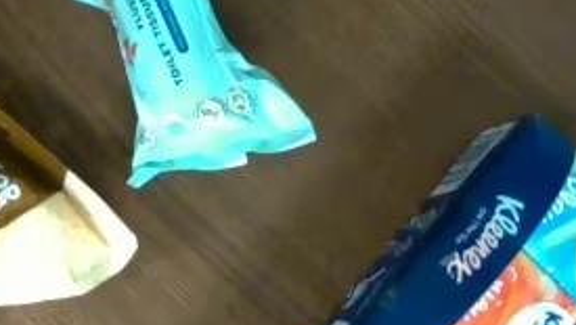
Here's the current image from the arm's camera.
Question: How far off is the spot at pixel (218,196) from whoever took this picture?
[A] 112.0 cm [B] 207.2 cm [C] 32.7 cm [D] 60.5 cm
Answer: C

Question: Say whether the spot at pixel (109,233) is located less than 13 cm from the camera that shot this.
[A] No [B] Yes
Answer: A

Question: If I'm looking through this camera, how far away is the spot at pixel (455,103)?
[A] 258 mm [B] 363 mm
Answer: B

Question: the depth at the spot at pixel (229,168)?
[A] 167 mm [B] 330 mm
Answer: B

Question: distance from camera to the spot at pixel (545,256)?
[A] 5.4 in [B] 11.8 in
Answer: B

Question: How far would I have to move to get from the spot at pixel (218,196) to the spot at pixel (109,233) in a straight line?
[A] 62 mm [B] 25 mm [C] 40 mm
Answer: A

